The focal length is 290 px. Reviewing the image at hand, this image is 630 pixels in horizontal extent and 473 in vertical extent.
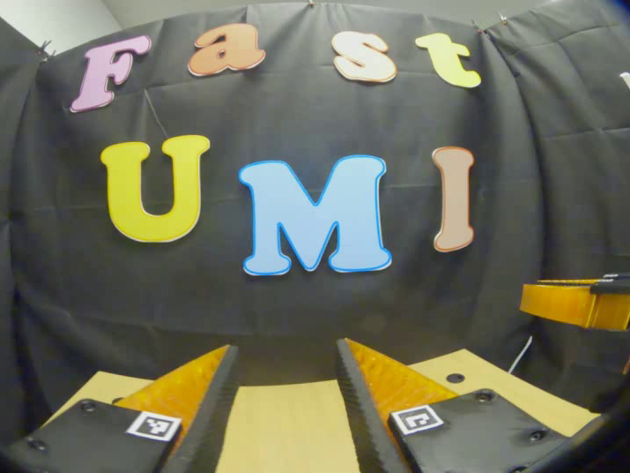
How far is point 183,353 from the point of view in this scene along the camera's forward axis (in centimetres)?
68.7

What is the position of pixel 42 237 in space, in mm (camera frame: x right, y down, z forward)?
(-838, 30, 557)

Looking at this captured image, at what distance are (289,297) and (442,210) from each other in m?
0.530

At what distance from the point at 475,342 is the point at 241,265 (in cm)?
88.2

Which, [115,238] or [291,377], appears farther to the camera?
[291,377]

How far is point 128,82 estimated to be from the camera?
60.8 cm

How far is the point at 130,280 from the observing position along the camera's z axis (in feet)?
2.123

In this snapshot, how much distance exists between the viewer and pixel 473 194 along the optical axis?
79.3cm

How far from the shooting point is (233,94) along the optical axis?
2.194ft

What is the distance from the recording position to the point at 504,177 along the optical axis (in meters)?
0.762

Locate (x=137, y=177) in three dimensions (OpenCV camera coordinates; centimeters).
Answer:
(-48.7, -17.8, 64.4)

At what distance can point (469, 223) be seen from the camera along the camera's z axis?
2.602 ft

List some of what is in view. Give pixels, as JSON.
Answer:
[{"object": "pale worktop", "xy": [281, 441]}]

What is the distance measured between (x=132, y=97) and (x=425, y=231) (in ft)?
3.336

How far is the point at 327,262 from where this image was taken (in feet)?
2.495

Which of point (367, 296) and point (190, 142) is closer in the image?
point (190, 142)

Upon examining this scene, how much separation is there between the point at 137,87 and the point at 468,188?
1.101 metres
